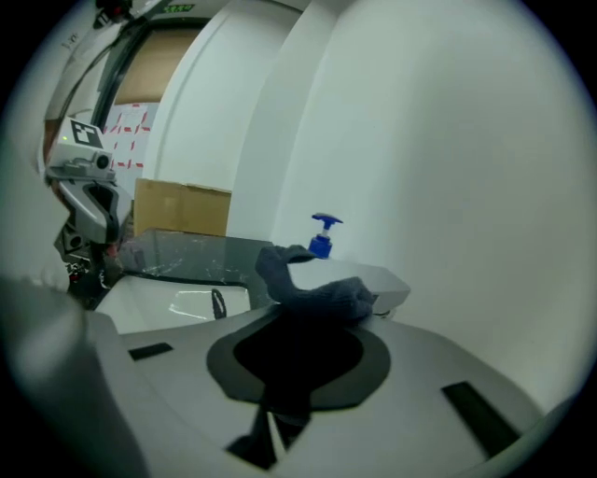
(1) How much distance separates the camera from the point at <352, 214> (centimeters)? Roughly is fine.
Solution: Roughly 23cm.
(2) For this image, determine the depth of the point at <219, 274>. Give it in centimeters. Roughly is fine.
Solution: That's 30cm.
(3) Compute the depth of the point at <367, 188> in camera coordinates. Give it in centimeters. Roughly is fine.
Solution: It's about 21cm away.
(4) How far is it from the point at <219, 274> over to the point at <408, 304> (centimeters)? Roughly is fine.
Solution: roughly 36cm
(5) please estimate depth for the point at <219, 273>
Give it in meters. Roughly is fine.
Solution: I'd say 0.31m.
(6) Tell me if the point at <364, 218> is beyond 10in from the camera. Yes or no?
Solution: No
